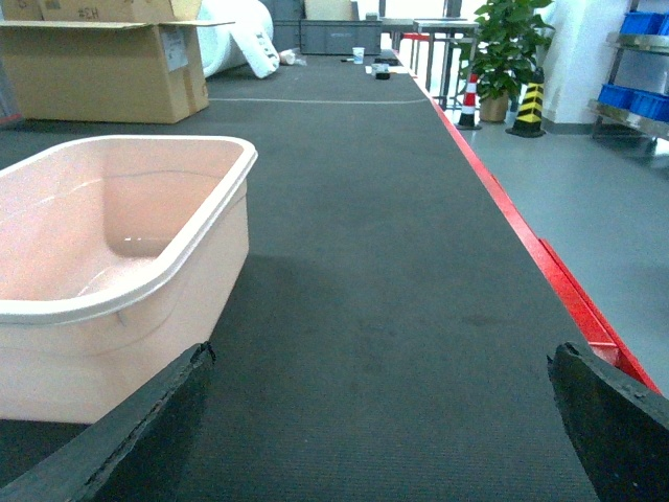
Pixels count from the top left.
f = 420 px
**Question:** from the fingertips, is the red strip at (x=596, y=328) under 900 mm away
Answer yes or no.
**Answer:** yes

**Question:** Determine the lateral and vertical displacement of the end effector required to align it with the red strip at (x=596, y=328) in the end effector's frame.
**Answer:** 257 mm to the right / 213 mm down

